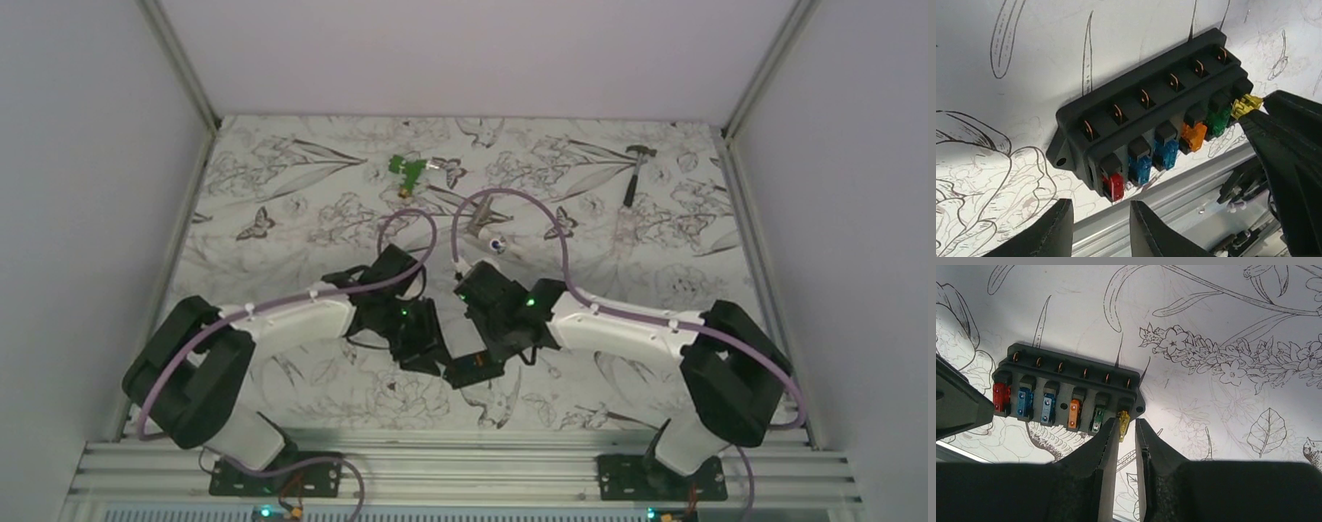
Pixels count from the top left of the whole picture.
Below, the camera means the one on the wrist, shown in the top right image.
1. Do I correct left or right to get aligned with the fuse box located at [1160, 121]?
right
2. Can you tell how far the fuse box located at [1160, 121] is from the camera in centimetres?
around 15.0 centimetres
